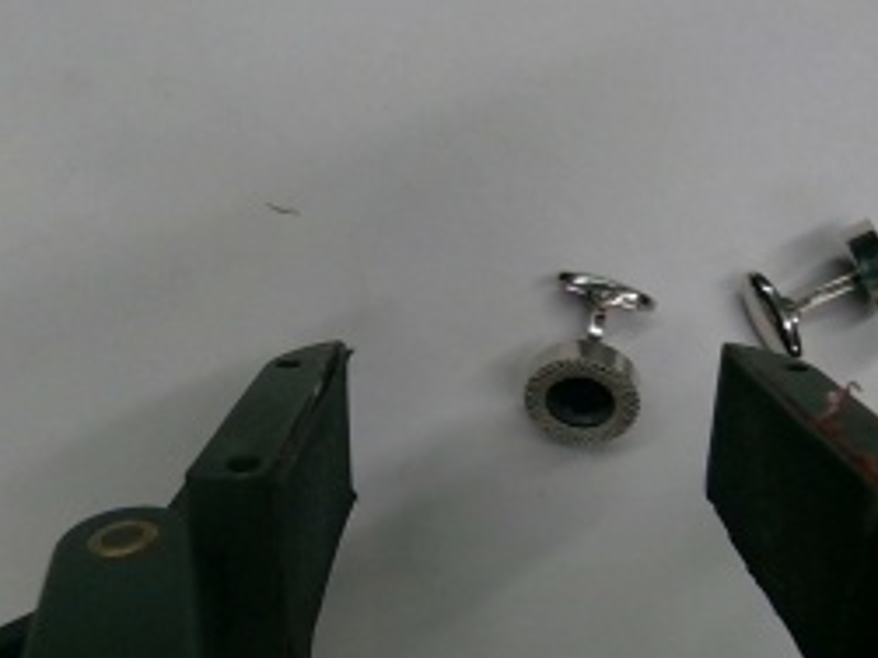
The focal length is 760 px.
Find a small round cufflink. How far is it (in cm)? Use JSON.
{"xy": [585, 376], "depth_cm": 11.7}
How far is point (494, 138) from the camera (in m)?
0.14
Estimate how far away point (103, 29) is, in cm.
13.7
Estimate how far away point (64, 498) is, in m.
0.12
